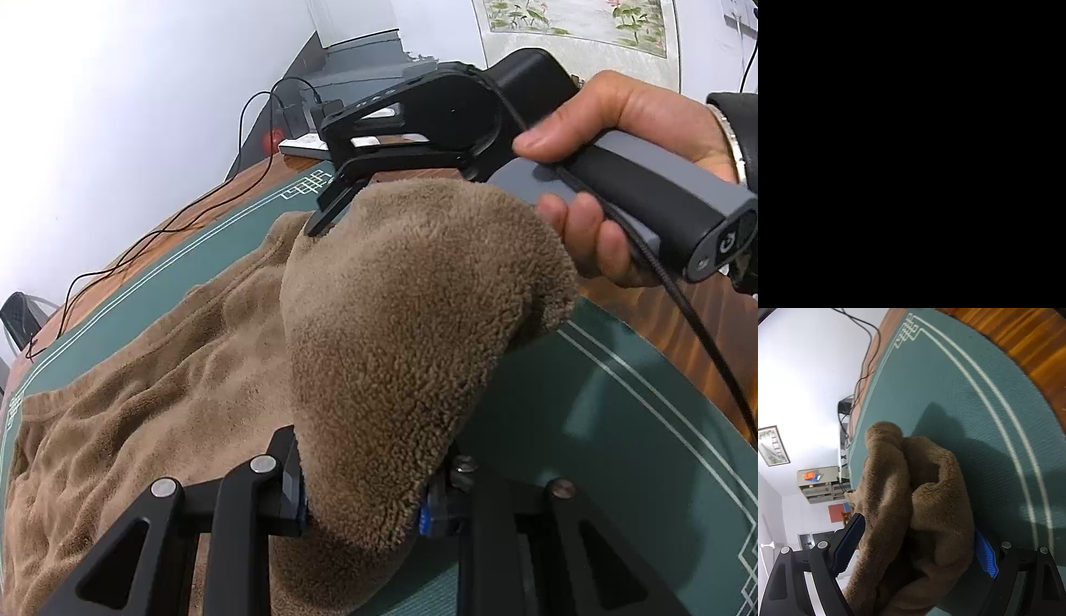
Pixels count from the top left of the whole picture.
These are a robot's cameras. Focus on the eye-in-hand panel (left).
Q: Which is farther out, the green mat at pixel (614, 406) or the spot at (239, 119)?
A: The spot at (239, 119).
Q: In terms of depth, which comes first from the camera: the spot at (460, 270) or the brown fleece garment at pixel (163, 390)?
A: The spot at (460, 270).
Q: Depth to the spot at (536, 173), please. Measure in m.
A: Approx. 0.143m.
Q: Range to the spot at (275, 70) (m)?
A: Approx. 1.599m.
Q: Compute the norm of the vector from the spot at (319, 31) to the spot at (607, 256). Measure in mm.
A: Approx. 2400mm.
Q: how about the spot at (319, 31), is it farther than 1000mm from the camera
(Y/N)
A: Y.
